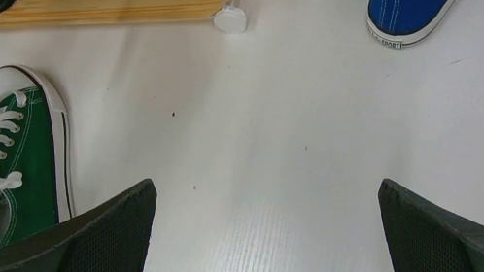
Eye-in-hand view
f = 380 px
Question: Moving sideways, through which edge could the green sneaker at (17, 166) leave the frame after the shorter trip: left or right? Format: JSON
Answer: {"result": "left"}

Question: When the green sneaker is dragged toward the photo's centre, which side of it trails, left or right? Format: JSON
Answer: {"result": "left"}

